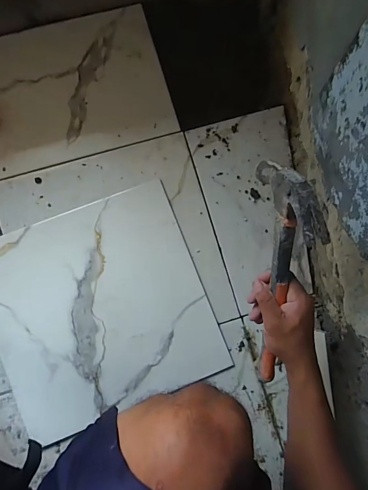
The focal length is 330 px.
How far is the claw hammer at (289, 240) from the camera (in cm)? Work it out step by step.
Edges: (264, 161), (270, 381)
Actual size parallel to the image plane ~ 28.8 cm
Size in the image = sqrt((270 - 264)**2 + (381 - 161)**2) = 220 px
Distance from the camera = focal length * actual size / size in the image = 330 * 28.8 / 220 = 43.2 cm
